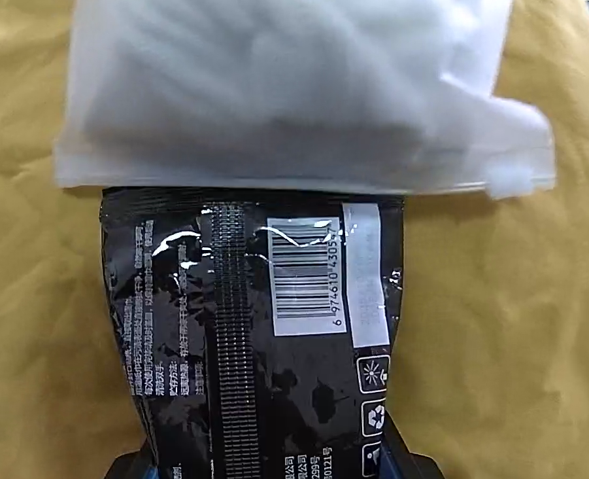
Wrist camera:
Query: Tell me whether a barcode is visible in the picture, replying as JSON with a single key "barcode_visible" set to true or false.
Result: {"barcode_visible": true}
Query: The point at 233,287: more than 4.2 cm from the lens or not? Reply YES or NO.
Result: YES
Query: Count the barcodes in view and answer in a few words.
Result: One barcode
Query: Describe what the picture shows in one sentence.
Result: A shiny black packet with white printing and a barcode lies below a translucent white zip bag, against a wrinkled yellowish-brown surface.
